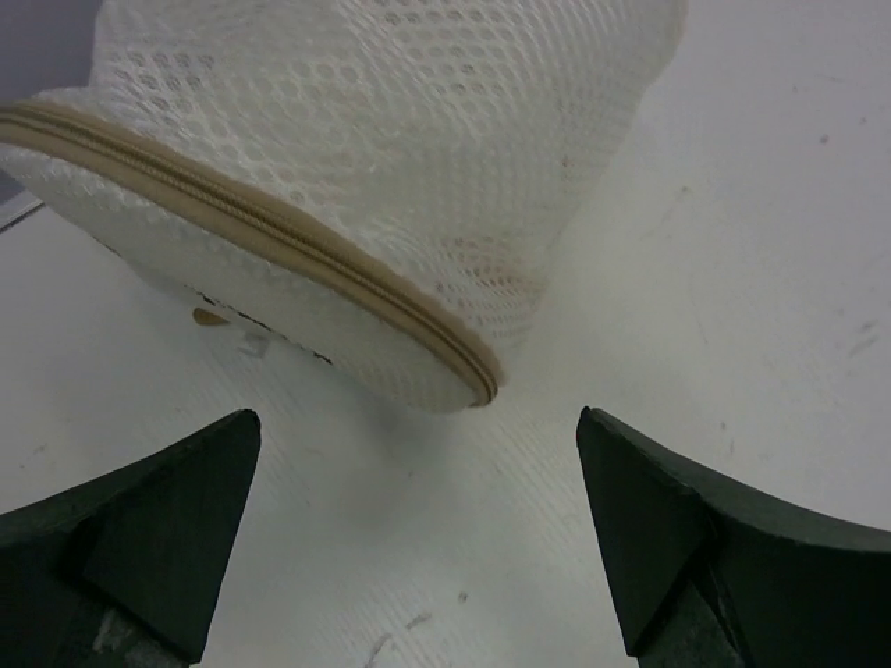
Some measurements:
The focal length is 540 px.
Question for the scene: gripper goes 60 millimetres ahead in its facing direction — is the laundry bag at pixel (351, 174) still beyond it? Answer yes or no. no
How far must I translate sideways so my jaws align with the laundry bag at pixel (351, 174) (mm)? left: 15 millimetres
